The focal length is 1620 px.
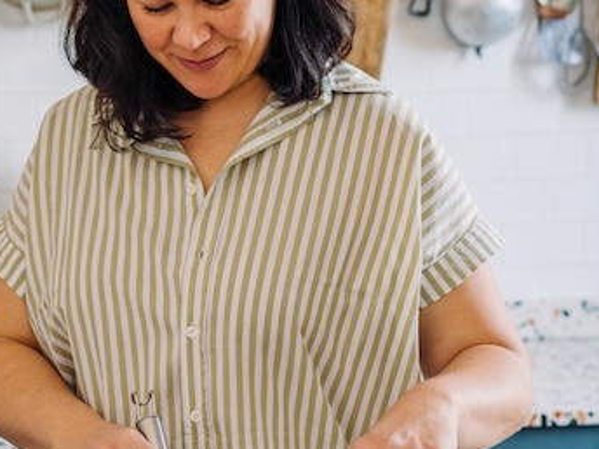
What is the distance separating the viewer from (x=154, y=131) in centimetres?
151

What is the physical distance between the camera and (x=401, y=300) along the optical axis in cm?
148

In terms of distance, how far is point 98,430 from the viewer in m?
1.37

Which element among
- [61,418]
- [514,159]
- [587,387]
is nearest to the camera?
[61,418]

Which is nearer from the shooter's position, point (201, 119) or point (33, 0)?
point (201, 119)

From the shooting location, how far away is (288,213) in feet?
4.85

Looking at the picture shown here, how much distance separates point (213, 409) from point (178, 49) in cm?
33

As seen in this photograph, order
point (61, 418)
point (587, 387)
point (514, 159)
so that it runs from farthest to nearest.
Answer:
point (514, 159), point (587, 387), point (61, 418)

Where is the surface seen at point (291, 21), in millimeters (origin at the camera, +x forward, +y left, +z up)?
(1503, 8, 187)

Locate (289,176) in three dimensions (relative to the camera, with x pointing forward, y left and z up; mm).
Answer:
(1485, 9, 44)

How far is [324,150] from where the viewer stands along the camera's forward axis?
4.91 feet

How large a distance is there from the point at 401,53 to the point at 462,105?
155 millimetres

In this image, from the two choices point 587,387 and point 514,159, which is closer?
point 587,387

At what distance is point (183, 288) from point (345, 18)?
301 millimetres

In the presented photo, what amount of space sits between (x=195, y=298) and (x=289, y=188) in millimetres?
132

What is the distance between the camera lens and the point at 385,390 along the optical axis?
4.90ft

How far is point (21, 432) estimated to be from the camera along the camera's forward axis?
147 cm

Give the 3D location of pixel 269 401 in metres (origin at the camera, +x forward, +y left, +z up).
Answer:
(1.47, 0.03, -0.16)

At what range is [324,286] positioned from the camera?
1480 mm

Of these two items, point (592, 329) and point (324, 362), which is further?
point (592, 329)

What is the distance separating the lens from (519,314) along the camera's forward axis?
123 inches

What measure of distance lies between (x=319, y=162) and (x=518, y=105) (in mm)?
1684

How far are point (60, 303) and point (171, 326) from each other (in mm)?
128
